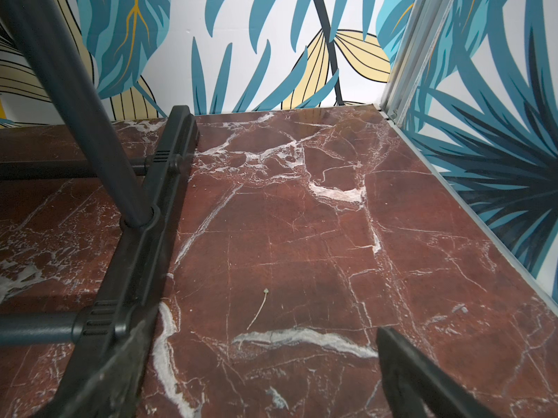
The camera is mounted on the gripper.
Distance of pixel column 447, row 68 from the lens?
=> It's 0.361 m away.
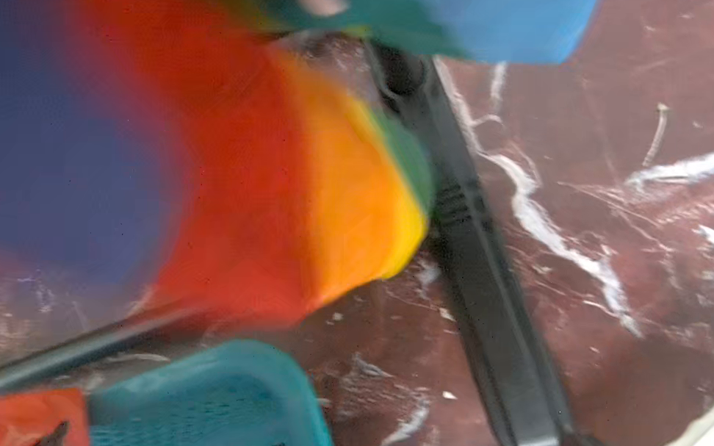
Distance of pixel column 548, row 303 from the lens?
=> It's 0.283 m away.
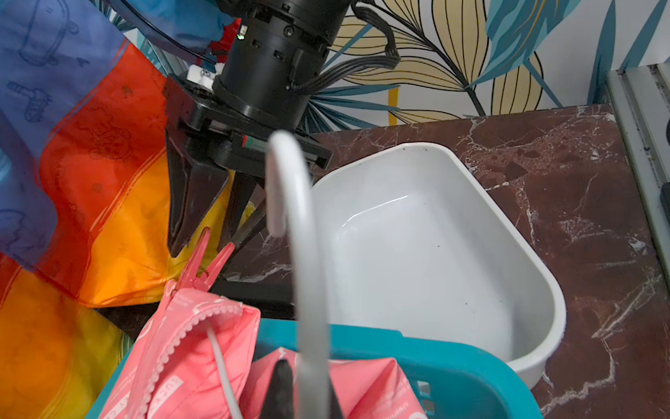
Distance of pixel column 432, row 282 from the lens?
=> It's 0.361 m away.
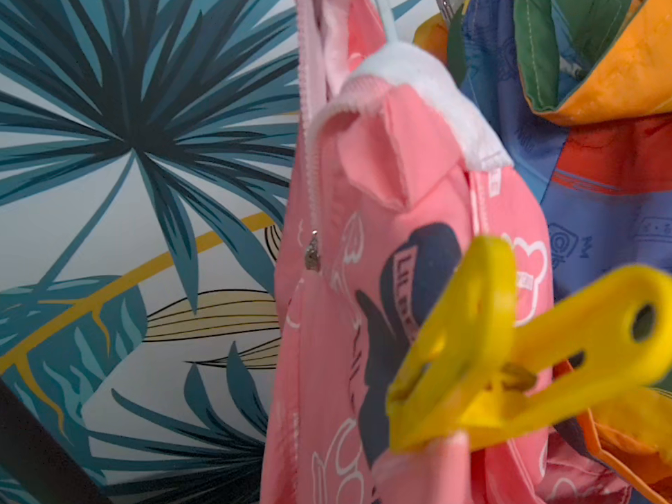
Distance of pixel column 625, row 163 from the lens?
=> It's 0.177 m away.
